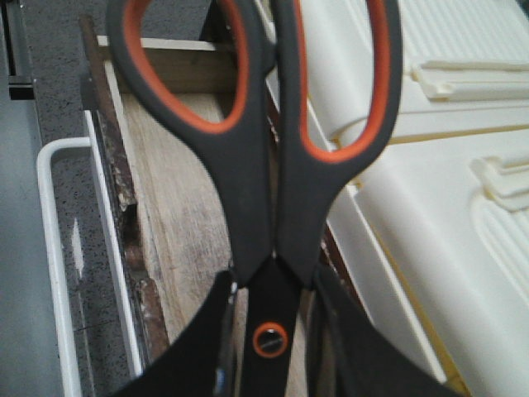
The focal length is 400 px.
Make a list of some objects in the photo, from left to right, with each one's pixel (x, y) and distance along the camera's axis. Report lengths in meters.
- white metal frame: [49, 155]; 0.230 m
- wooden box: [172, 231]; 0.272 m
- white plastic container: [442, 216]; 0.171 m

